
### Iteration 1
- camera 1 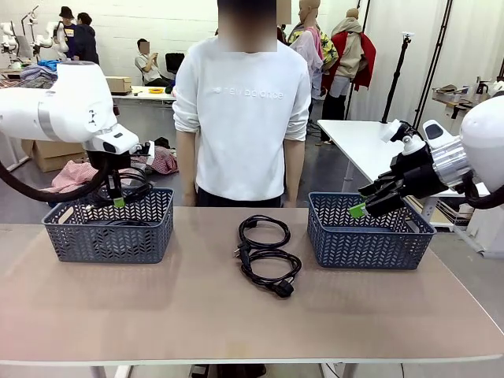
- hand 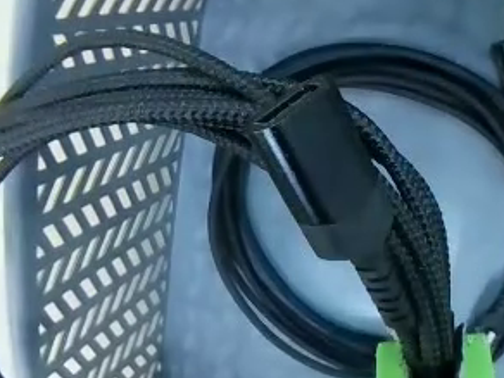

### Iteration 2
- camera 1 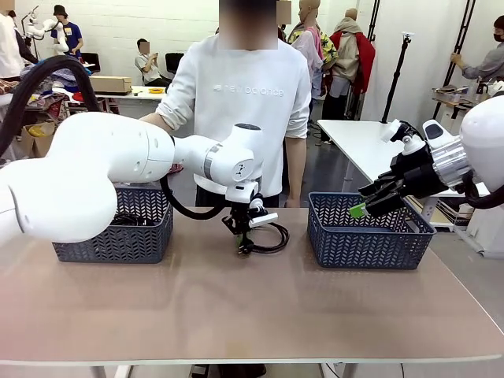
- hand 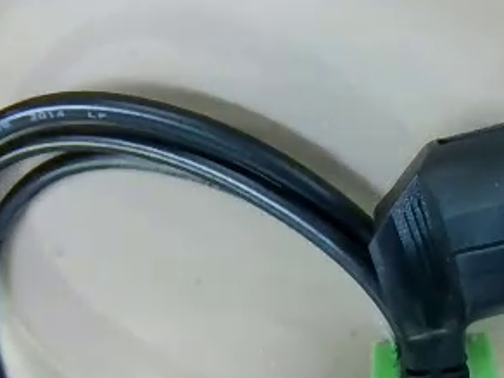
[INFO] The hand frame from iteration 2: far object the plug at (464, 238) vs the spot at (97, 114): the spot at (97, 114)
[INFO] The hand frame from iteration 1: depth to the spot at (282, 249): 31.7 cm
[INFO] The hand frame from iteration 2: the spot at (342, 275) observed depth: 16.4 cm
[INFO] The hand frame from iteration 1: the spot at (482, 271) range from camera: 28.3 cm
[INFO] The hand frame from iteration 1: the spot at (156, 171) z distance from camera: 30.0 cm
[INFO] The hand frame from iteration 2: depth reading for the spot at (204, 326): 18.0 cm
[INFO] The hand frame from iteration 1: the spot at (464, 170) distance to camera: 27.3 cm
